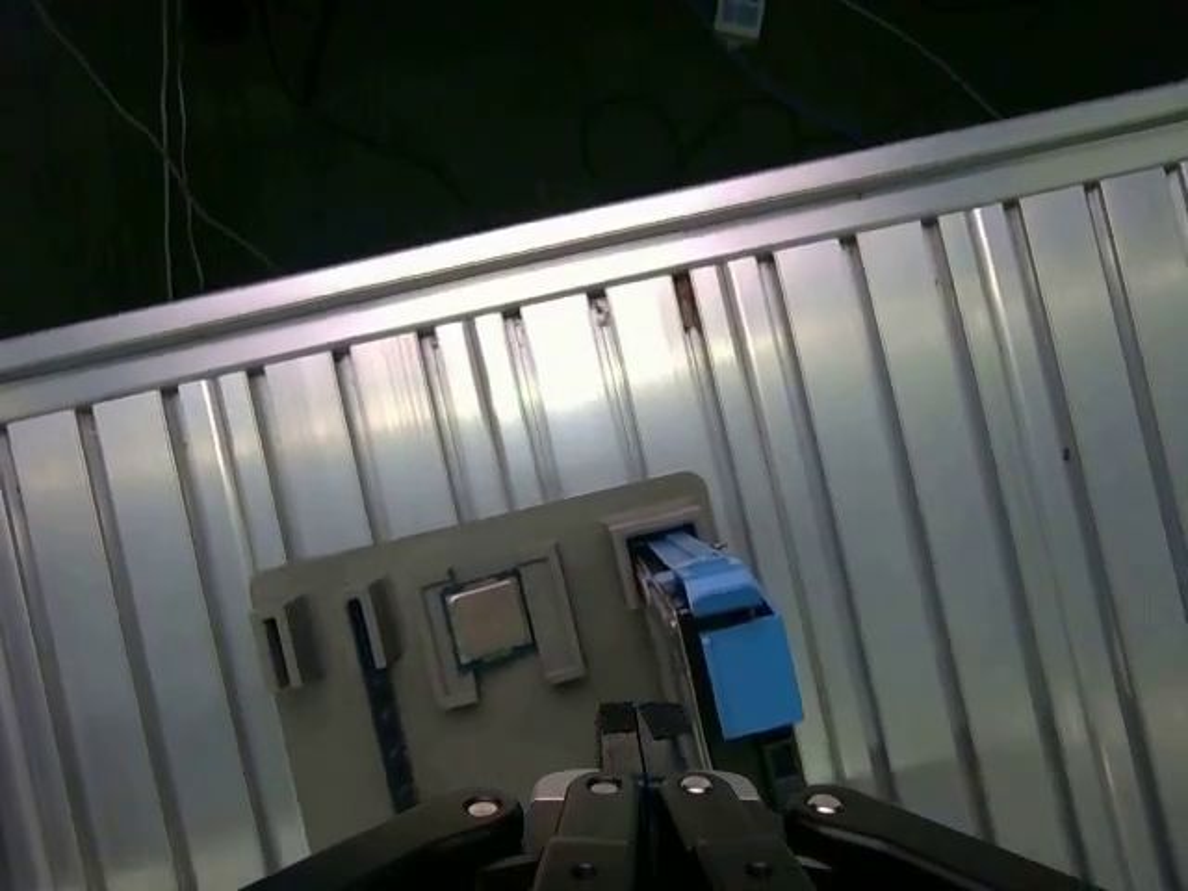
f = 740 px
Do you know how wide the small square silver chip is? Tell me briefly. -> The physical width of the small square silver chip comes out to 3.2 centimeters.
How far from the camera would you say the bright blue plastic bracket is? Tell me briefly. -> The z-distance from the camera to the bright blue plastic bracket is 17.6 centimeters.
